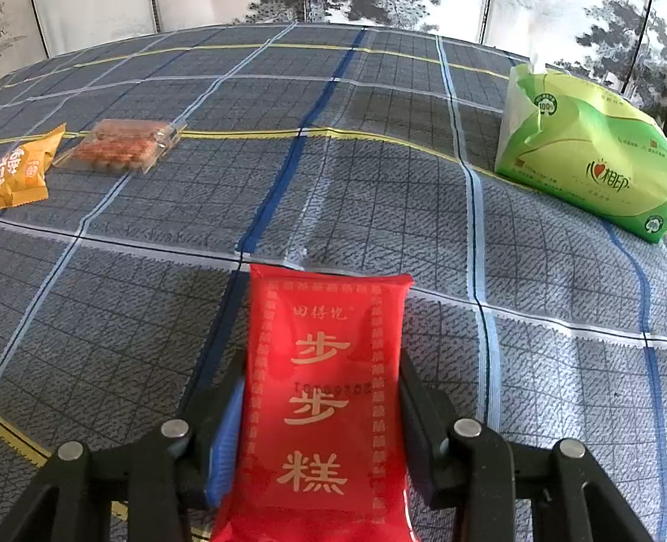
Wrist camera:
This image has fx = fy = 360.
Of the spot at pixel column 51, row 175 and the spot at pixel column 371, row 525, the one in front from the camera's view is the spot at pixel column 371, row 525.
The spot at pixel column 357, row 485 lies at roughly 9 centimetres from the camera.
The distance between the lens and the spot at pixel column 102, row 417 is 11 centimetres.
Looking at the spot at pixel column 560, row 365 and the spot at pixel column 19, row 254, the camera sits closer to the spot at pixel column 560, row 365.
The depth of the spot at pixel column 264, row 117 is 24 centimetres.
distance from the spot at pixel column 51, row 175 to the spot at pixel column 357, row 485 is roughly 28 centimetres
